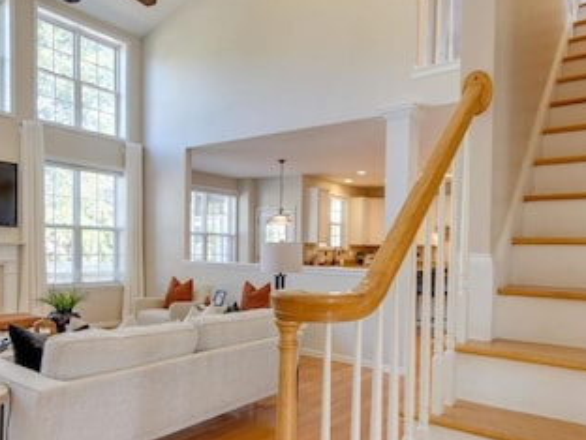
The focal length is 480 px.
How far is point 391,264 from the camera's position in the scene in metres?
1.09

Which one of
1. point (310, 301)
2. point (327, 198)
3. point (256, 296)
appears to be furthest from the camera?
point (327, 198)

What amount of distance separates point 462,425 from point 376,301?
2.05ft

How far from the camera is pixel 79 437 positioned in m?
2.23

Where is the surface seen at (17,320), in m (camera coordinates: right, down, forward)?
(-3.04, 1.12, 5.01)

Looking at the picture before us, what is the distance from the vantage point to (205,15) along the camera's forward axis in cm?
692

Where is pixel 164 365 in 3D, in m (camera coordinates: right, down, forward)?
(-0.75, 0.85, 2.64)

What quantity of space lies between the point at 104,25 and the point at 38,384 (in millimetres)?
6539

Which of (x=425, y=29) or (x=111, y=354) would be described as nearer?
(x=111, y=354)

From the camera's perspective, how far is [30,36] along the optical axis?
6.44m

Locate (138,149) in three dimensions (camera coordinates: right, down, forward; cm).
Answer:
(-245, -106, 747)

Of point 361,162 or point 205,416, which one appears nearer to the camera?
point 205,416

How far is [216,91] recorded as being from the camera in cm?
664

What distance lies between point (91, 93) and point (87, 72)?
0.99 ft

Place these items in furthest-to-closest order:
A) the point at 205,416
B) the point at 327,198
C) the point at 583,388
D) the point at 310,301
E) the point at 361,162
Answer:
the point at 327,198 > the point at 361,162 > the point at 205,416 > the point at 583,388 > the point at 310,301

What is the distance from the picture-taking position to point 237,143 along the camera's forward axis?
6.58 m

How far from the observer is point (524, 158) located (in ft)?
7.32

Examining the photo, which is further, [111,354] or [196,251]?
[196,251]

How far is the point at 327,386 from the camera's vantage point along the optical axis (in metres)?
0.99

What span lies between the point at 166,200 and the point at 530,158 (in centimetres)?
583

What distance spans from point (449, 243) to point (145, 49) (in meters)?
7.30

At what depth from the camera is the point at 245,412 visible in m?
3.56

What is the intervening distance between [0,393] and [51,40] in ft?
20.2
